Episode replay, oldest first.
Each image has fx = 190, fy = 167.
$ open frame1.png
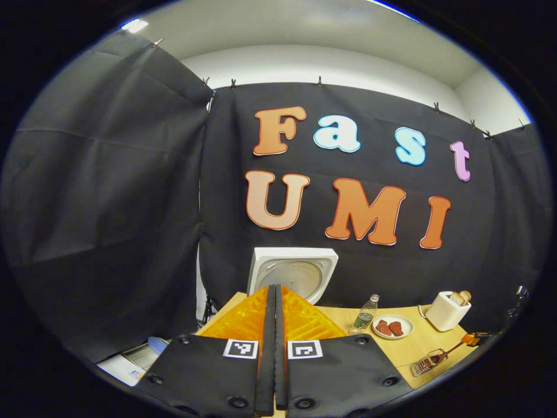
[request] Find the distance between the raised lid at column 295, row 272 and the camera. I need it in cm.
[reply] 44.6
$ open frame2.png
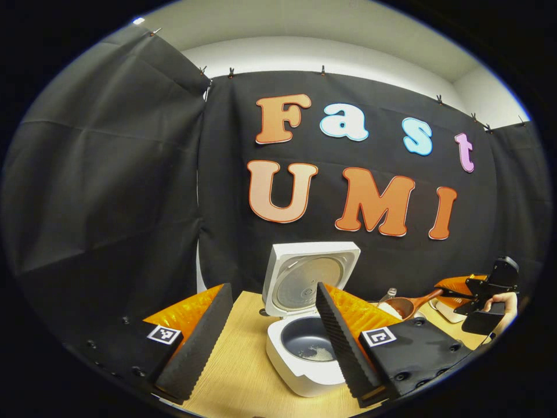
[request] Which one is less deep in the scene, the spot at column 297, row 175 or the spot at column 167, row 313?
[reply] spot at column 167, row 313
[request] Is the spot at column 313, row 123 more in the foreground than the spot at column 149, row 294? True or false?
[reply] False.
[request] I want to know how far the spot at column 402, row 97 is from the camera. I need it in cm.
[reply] 67.1
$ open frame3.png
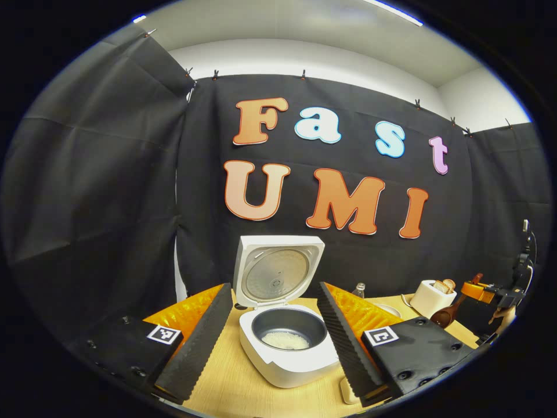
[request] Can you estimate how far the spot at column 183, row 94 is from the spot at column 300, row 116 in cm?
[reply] 71.5
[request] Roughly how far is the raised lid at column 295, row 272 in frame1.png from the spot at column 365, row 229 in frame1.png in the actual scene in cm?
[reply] 49.6
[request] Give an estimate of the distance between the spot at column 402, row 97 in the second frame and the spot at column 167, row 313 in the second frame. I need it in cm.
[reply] 123.7
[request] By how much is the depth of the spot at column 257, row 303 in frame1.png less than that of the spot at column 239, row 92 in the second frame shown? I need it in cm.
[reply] 72.6
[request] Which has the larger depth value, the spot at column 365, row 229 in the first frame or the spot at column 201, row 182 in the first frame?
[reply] spot at column 201, row 182 in the first frame
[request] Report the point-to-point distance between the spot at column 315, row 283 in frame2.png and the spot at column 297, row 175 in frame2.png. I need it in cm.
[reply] 54.0
